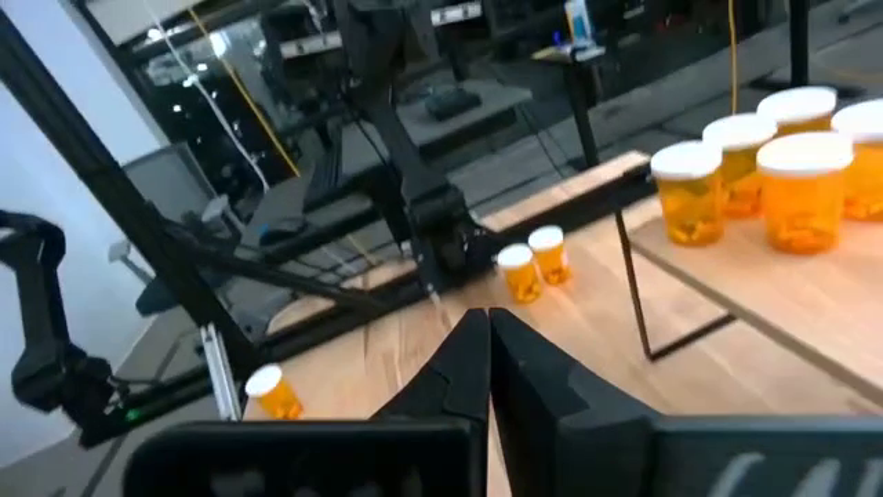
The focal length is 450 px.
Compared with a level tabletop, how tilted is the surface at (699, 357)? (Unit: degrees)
0 deg
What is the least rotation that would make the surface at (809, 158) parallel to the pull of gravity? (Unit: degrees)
82 deg
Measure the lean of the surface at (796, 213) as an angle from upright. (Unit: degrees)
1 deg
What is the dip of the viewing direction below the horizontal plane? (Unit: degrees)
26 deg
